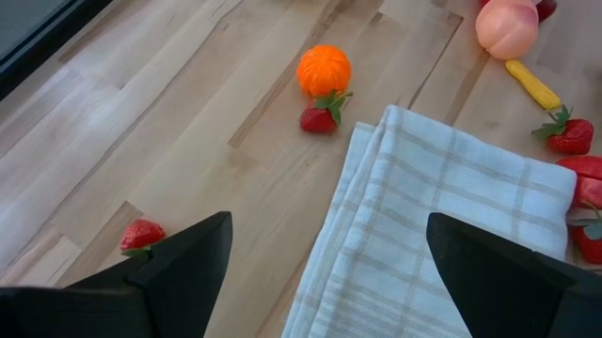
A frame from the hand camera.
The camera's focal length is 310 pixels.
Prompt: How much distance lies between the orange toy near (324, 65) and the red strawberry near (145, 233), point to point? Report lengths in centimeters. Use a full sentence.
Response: In the real scene, the orange toy near (324, 65) and the red strawberry near (145, 233) are separated by 21.2 centimeters, point to point.

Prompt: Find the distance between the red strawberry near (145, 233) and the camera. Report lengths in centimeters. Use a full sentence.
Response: The red strawberry near (145, 233) sits 24.4 centimeters from the camera.

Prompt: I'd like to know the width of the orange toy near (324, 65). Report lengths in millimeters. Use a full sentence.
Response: Measured across, the orange toy near (324, 65) comes to 49 millimeters.

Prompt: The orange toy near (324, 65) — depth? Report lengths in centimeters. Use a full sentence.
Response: The orange toy near (324, 65) has a depth from the camera of 28.0 centimeters.

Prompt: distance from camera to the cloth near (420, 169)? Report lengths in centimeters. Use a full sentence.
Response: The range from the camera to the cloth near (420, 169) is 24.8 centimeters.

